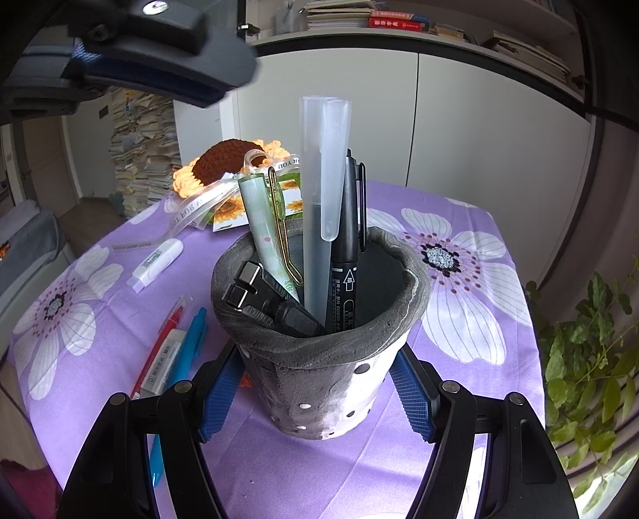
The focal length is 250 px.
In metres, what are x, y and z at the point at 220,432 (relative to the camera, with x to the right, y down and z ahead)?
(-0.057, 0.094, 0.115)

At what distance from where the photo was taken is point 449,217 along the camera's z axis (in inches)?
12.90

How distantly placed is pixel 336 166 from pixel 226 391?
0.09 metres

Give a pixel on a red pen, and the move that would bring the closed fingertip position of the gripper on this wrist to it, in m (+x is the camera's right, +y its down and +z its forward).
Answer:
[161,343], offset (-0.118, 0.016, 0.024)

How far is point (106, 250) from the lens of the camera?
26.3 cm

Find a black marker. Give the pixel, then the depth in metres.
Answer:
[347, 255], 0.088 metres

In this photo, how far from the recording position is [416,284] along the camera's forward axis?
7.0cm

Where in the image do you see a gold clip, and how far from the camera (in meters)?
(281,234), 0.088 meters

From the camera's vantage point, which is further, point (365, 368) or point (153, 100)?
point (153, 100)

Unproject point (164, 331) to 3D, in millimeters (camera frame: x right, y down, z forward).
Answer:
(-120, 45, 163)

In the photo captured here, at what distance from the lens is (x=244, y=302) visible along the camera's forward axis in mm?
64

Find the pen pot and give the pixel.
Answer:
(319,383)

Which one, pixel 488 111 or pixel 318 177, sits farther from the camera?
pixel 488 111

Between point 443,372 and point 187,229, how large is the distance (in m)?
0.32

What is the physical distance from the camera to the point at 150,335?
0.16 metres

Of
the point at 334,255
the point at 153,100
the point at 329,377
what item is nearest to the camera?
the point at 329,377

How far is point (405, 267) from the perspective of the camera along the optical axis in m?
0.08

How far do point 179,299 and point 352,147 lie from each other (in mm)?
571

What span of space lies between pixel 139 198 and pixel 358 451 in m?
1.59

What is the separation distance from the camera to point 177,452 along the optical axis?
0.04m

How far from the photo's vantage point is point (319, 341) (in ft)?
0.19

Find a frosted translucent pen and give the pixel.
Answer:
[321, 208]
